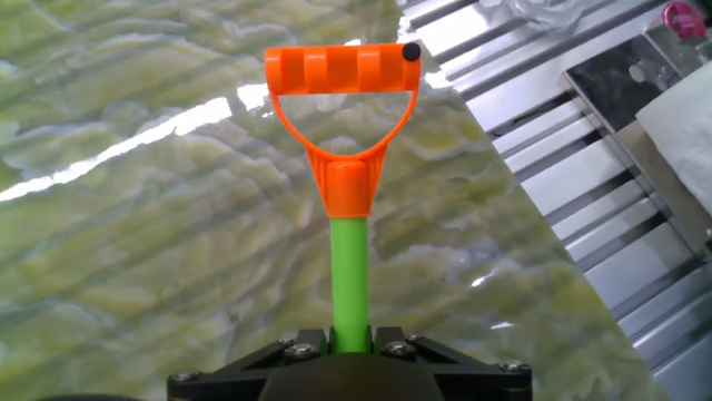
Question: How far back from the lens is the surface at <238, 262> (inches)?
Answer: approximately 13.9 in

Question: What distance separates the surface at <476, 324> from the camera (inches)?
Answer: approximately 13.8 in

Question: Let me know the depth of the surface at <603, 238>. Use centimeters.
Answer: approximately 37.9 cm

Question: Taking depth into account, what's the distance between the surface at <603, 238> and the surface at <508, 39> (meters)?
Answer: approximately 0.185 m

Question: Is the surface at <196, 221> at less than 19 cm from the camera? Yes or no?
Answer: no

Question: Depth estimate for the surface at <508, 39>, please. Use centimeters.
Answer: approximately 43.6 cm

